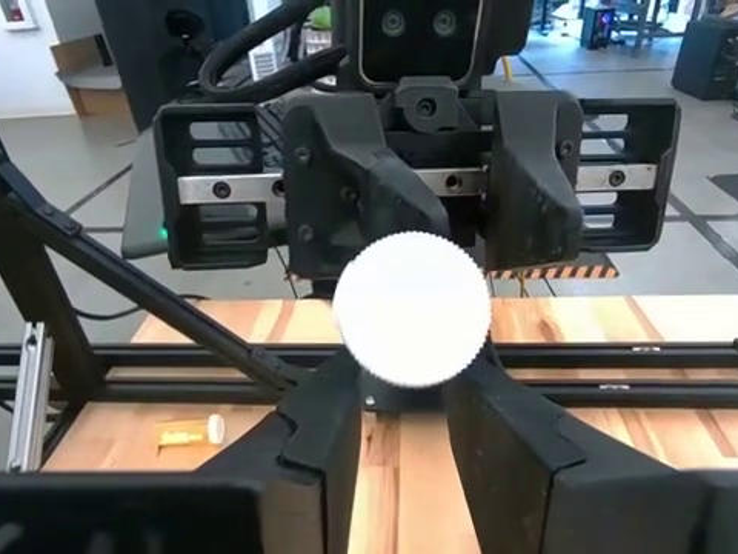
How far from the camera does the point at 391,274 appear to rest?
0.259 feet

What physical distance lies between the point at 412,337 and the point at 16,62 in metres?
5.64

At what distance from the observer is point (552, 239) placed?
0.12m

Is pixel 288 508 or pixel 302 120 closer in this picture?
pixel 288 508

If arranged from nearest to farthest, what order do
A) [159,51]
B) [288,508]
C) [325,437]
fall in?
[288,508]
[325,437]
[159,51]

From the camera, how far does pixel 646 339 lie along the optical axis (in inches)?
21.93

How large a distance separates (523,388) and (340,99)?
106 mm

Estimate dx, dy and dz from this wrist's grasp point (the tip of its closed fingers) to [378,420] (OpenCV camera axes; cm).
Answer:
(0.0, 12.1, 37.5)

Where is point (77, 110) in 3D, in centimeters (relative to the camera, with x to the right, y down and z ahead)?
(-275.4, -157.6, 465.4)

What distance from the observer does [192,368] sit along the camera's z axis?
0.55 metres

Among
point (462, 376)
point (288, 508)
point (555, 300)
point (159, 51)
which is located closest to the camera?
point (288, 508)

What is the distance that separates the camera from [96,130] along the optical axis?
458.3cm

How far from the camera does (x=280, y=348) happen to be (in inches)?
22.56

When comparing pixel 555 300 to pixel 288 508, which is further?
pixel 555 300

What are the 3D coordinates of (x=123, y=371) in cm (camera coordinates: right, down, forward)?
(-27.7, 10.7, 55.7)

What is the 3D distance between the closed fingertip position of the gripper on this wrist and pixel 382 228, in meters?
0.04

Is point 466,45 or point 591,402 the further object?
point 591,402

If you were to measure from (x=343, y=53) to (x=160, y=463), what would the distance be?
414 mm

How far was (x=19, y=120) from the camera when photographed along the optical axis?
4995mm

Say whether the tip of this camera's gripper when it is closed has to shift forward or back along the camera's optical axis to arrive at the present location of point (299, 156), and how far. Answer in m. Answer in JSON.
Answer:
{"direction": "forward", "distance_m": 0.045}

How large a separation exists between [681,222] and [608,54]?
3.73 metres

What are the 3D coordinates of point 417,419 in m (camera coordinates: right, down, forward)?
(0.047, 0.138, 0.483)

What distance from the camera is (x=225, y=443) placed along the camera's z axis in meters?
0.47

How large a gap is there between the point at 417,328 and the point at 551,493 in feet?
0.10

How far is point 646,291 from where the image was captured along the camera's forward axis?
2.06 meters

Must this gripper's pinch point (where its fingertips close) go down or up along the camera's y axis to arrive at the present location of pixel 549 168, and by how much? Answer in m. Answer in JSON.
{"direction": "up", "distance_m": 0.048}

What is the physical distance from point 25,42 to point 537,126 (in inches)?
216.80
